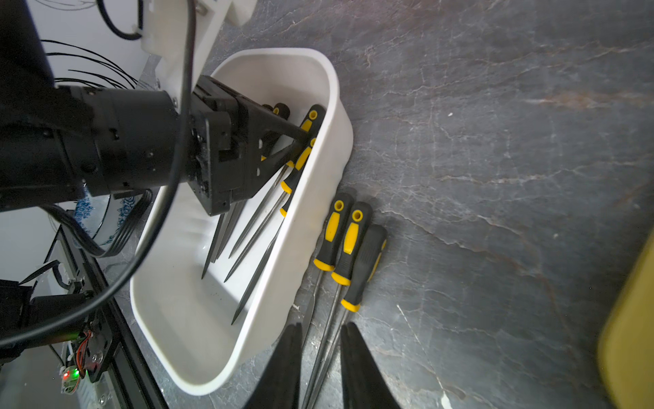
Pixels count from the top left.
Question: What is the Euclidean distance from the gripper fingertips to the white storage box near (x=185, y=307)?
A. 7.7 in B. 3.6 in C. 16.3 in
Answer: A.

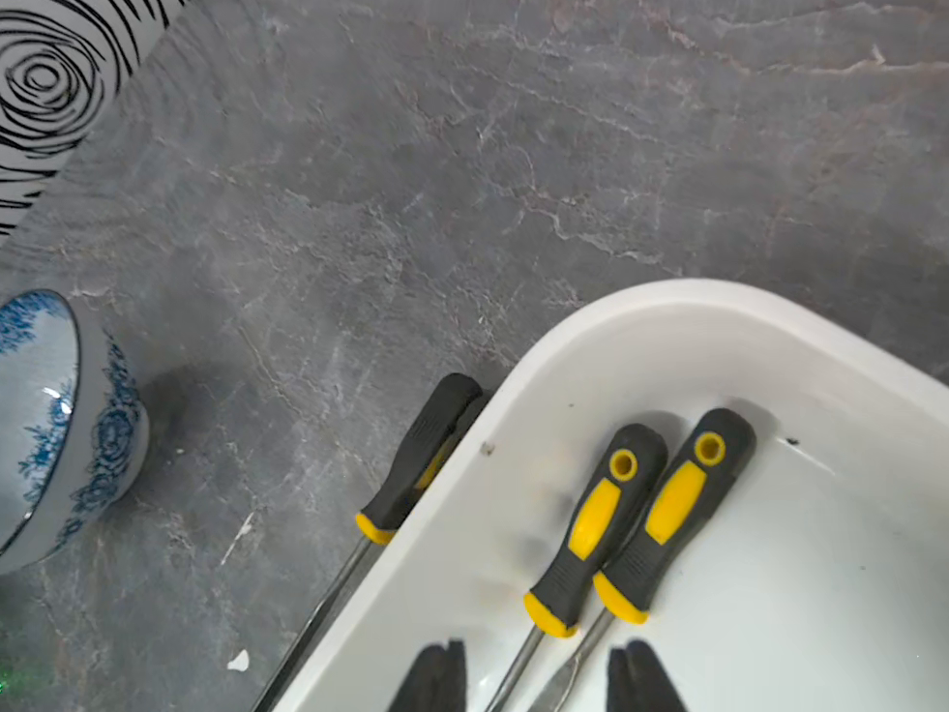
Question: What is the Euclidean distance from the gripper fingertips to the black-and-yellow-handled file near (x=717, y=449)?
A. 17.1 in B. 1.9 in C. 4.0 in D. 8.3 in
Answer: C.

